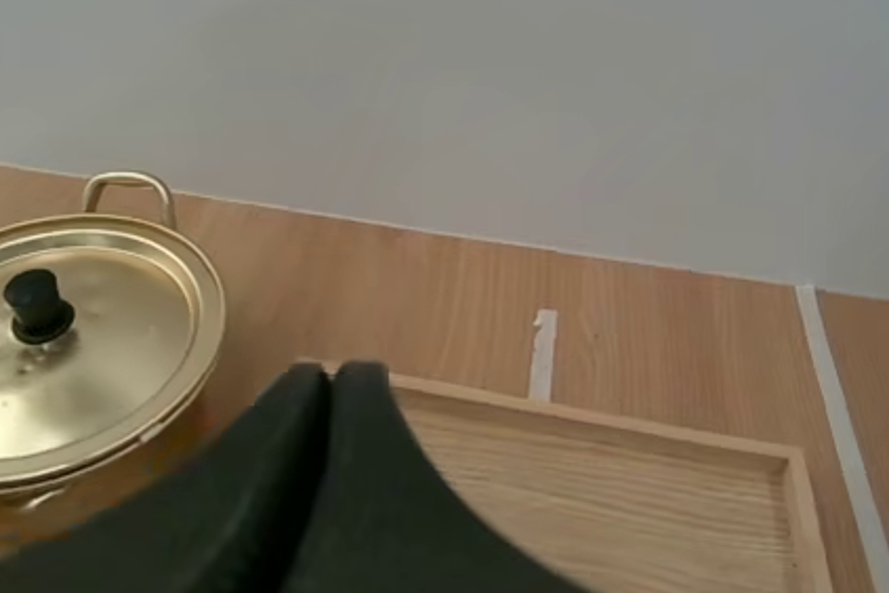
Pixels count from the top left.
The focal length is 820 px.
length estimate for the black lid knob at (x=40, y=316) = 1.3 in
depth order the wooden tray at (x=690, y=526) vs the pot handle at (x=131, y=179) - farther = The pot handle
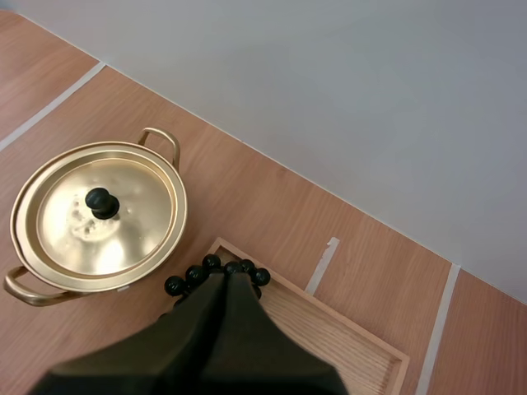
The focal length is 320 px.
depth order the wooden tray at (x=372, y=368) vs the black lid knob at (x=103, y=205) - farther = The wooden tray
